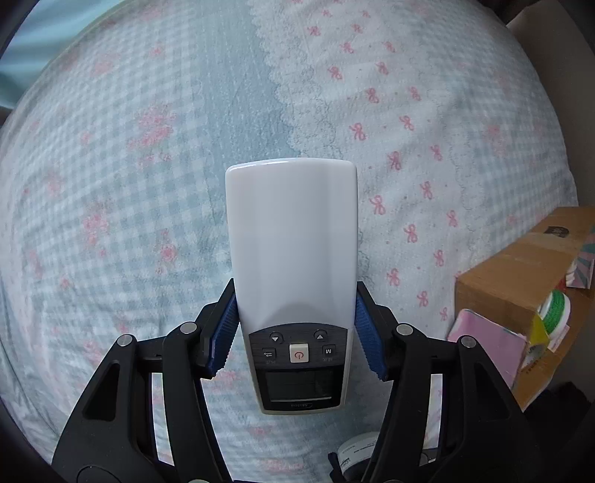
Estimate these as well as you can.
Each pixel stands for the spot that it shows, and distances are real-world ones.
The estimated distance from the spot at (183,78) to the spot at (286,302) is 204 mm.
The distance of the spot at (440,263) from the spot at (310,97) is about 182 mm.
Between the spot at (446,143) and the spot at (286,302), the one that lies farther from the camera is the spot at (446,143).
The camera sees the spot at (440,263) at a depth of 175 mm.
